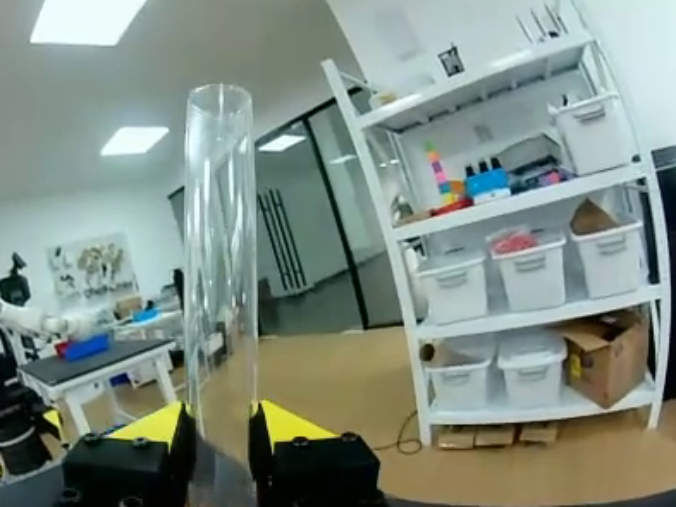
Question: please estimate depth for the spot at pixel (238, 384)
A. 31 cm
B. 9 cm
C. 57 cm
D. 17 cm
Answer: B. 9 cm

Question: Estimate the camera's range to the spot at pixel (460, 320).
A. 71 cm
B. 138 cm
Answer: B. 138 cm

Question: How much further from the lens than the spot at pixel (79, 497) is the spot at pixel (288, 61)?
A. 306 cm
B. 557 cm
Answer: A. 306 cm

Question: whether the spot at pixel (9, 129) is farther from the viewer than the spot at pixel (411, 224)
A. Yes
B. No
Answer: A. Yes

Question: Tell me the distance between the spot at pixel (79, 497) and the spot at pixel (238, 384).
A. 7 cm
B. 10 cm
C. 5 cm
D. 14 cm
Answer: C. 5 cm

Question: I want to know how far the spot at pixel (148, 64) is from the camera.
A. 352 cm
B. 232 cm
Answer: B. 232 cm

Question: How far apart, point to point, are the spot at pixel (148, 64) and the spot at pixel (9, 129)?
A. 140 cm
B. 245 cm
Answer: A. 140 cm

